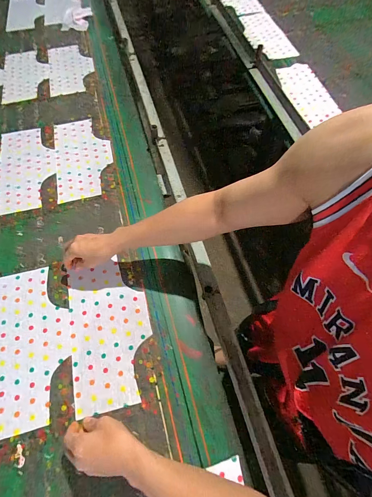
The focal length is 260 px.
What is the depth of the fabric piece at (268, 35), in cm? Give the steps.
Edges: (239, 18), (299, 55)
Physical span ≈ 28.2 cm
Span in pixels = sqrt((299 - 239)^2 + (55 - 18)^2) = 70 px
Depth = focal length * physical span / span in pixels = 260 * 28.2 / 70 = 104.7 cm
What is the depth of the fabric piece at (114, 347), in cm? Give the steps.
Edges: (114, 256), (122, 408)
Physical span ≈ 32.7 cm
Span in pixels = sqrt((122 - 114)^2 + (408 - 256)^2) = 152 px
Depth = focal length * physical span / span in pixels = 260 * 32.7 / 152 = 55.9 cm
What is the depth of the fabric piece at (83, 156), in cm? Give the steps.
Edges: (83, 120), (83, 199)
Physical span ≈ 23.7 cm
Span in pixels = 199 - 120 = 79 px
Depth = focal length * physical span / span in pixels = 260 * 23.7 / 79 = 78.0 cm
